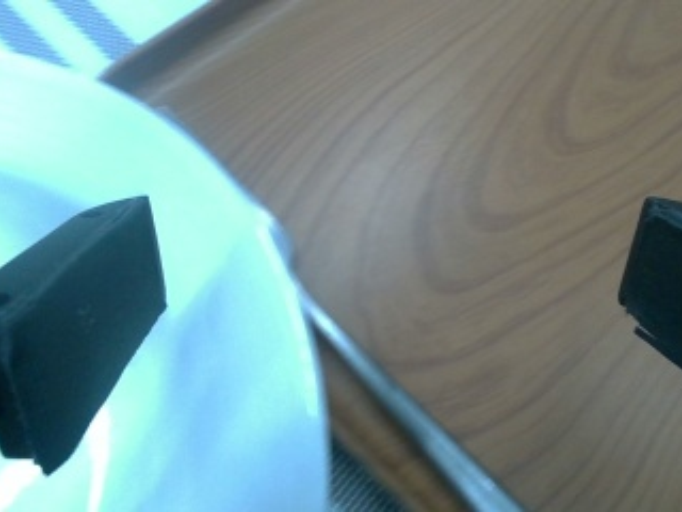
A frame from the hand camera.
Input: Does this frame include the brown wood-grain rectangular tray?
Output: Yes
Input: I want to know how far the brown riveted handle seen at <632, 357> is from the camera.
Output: No brown riveted handle in view
Input: Checking: how far is the spot at <521, 222> from my camera right now?
Output: 156 mm
